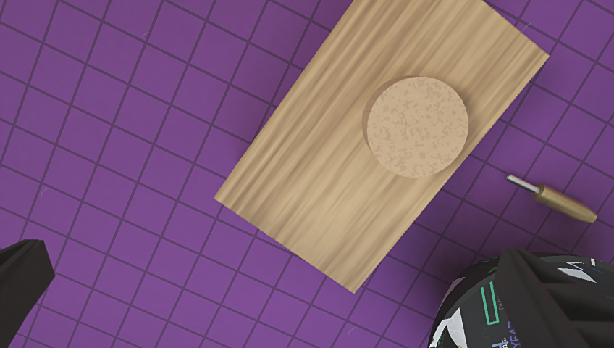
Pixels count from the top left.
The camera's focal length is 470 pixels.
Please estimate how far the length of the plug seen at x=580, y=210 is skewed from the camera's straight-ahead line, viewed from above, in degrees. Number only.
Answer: 64
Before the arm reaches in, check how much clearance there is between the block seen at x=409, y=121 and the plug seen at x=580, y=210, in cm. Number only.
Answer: 4
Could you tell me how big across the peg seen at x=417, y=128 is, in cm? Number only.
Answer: 3
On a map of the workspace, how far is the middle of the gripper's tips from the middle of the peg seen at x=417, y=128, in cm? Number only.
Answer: 5
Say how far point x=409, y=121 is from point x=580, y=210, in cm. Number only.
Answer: 13
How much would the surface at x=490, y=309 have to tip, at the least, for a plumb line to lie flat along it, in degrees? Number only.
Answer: 90
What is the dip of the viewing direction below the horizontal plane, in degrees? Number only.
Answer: 77
